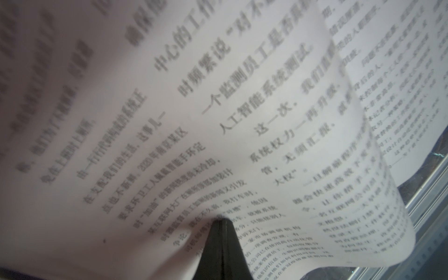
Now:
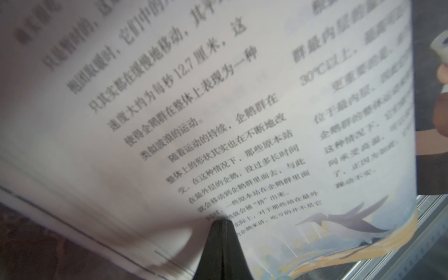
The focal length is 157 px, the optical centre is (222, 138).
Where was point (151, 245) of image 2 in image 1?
out of view
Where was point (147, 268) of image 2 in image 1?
out of view
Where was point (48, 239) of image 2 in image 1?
out of view
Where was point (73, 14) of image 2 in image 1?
out of view
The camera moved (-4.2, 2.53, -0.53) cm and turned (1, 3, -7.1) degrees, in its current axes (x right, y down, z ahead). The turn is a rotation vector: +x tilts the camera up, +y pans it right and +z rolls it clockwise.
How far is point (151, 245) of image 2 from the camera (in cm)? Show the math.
Same point in image 1: out of view, so can't triangulate
Depth ~ 8.6 cm
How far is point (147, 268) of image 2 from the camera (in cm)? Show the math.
Same point in image 1: out of view, so can't triangulate
Depth ~ 9.1 cm
